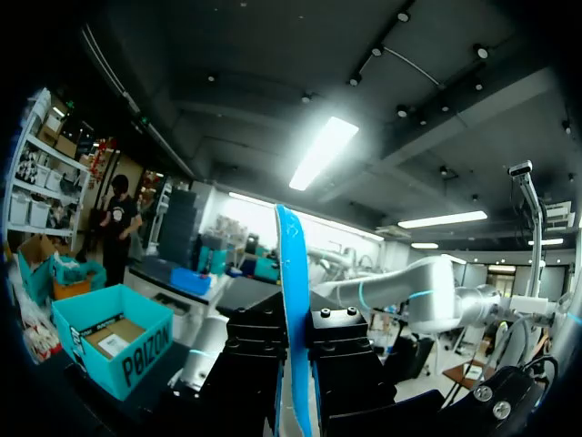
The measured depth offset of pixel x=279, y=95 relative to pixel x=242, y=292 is sixty-nine centimetres.
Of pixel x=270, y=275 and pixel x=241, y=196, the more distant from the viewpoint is pixel x=241, y=196.
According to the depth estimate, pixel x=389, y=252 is six hundred seventy-eight centimetres from the camera.
